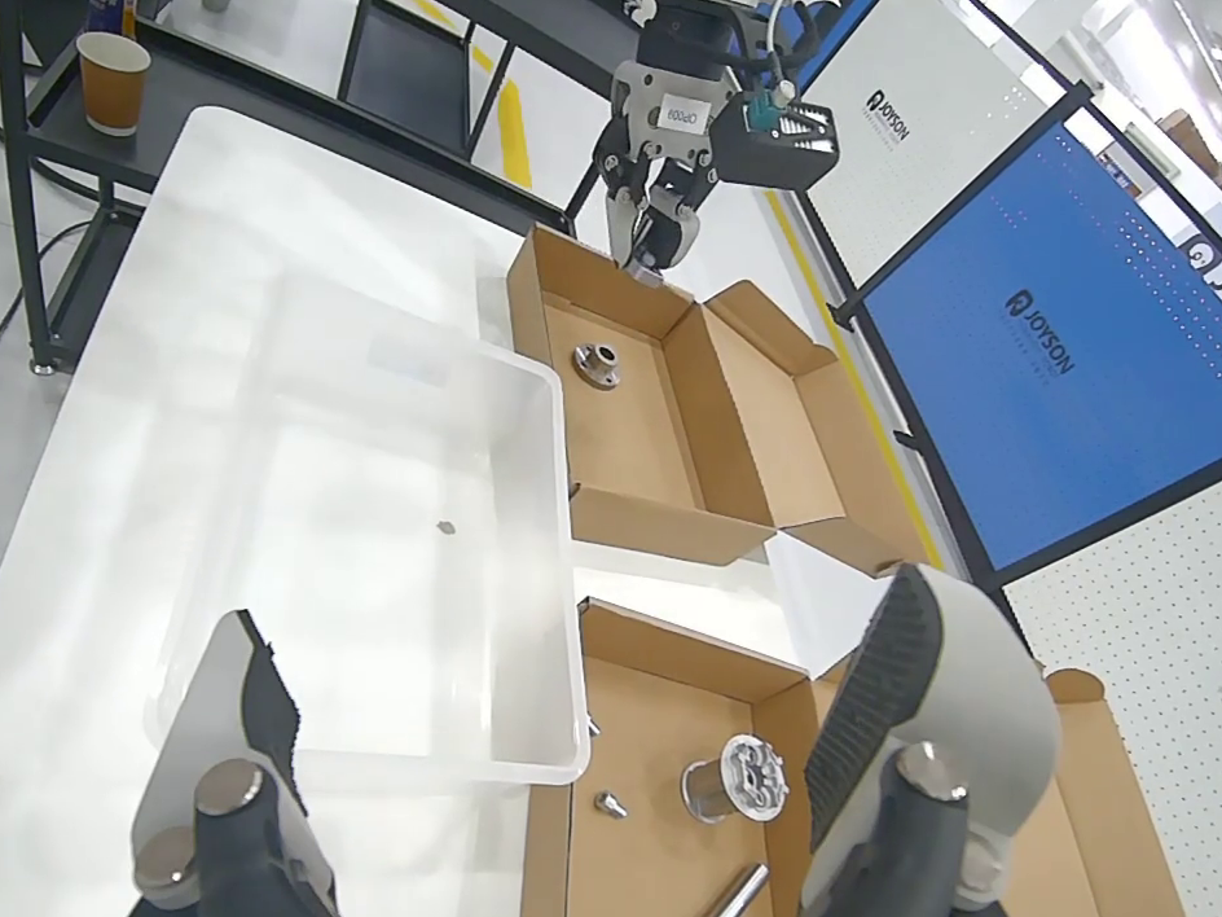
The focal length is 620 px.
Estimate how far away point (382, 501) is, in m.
0.421
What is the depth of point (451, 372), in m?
0.455
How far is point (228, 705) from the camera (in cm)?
9.2
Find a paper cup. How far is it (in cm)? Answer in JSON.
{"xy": [111, 64], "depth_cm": 61.4}
